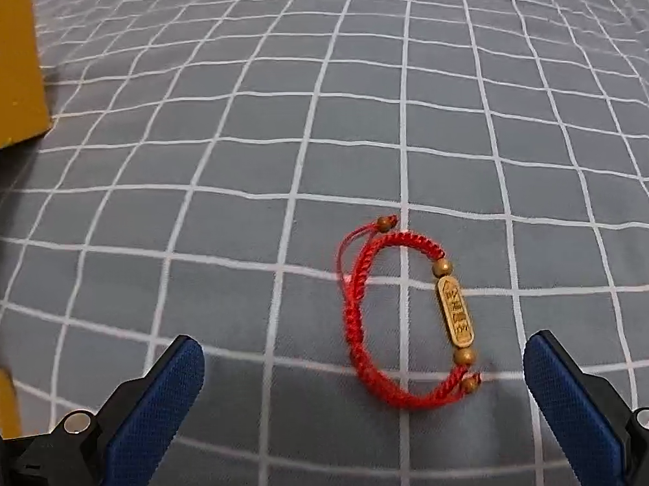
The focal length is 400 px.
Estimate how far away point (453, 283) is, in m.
0.154
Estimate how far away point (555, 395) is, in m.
0.090
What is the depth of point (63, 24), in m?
0.305
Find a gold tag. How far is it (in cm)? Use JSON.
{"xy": [449, 296], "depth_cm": 15.1}
